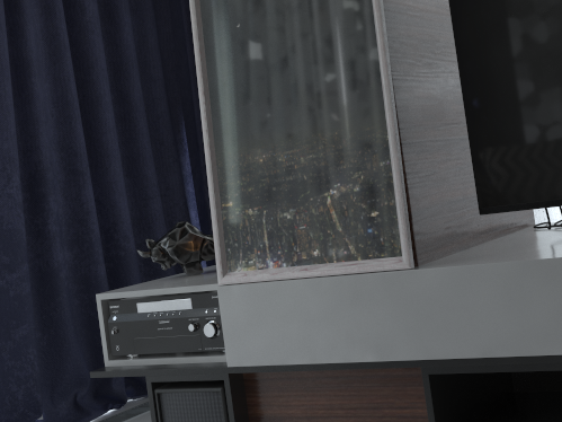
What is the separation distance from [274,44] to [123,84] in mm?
1767

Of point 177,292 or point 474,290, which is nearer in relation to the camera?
point 474,290

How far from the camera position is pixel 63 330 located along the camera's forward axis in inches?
139

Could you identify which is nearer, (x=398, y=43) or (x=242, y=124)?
(x=398, y=43)

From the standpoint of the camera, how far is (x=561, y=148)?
6.81 feet

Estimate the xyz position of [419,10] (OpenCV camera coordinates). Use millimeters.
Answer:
(321, -464, 2271)

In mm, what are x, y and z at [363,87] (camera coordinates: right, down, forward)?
(177, -265, 2122)

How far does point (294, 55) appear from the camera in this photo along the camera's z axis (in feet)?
7.27

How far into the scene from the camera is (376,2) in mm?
2083

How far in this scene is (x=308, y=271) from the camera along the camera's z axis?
2208mm

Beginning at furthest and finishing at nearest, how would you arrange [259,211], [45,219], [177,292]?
[45,219] > [177,292] > [259,211]

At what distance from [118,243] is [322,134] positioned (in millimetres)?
1754

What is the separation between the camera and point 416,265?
2122 mm

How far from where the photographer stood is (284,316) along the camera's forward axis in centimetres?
225

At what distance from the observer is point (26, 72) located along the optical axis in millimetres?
3488

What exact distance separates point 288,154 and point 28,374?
1554 millimetres

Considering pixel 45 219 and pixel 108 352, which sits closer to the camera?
pixel 108 352

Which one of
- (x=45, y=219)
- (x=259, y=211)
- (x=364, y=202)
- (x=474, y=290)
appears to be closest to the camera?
(x=474, y=290)

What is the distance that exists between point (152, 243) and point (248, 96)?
2.14 ft

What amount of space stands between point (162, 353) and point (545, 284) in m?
1.09

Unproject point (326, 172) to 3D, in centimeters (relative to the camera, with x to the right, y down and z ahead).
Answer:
(10, -9, 218)

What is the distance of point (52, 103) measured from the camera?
3.59m

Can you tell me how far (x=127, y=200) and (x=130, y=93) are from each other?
1.37ft
